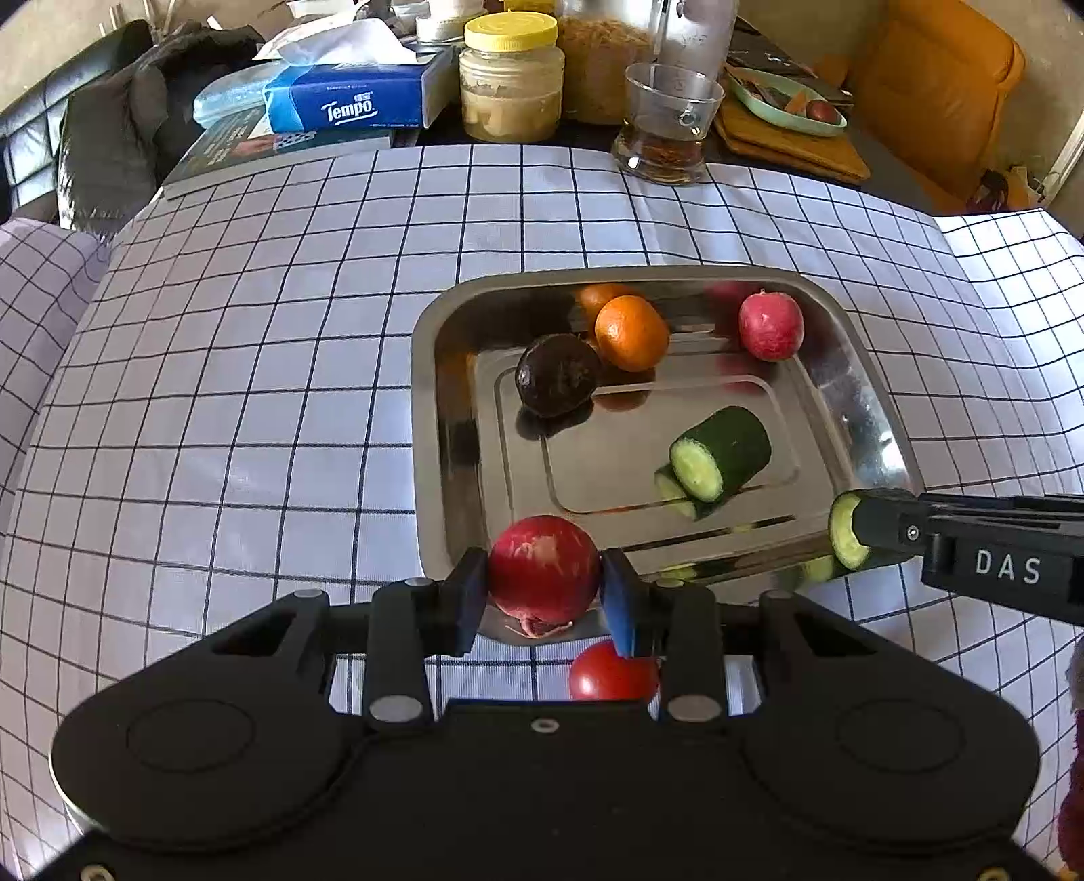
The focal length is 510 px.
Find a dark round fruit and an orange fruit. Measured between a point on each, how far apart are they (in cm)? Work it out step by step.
Dark round fruit: pixel (559, 371), depth ≈ 24.3 cm
Orange fruit: pixel (630, 331), depth ≈ 25.0 cm
Difference in the image plane ≈ 4.2 cm
Depth difference = 25.0 − 24.3 = 0.7 cm
Distance = √(difference in the image plane² + depth difference²) = √(4.2² + 0.7²) = 4.3 cm
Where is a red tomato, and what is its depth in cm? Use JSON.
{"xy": [600, 674], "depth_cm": 18.0}
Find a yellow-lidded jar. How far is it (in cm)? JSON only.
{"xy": [509, 62], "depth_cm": 31.3}
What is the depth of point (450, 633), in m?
0.099
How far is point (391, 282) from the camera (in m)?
0.302
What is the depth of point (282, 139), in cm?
36.6
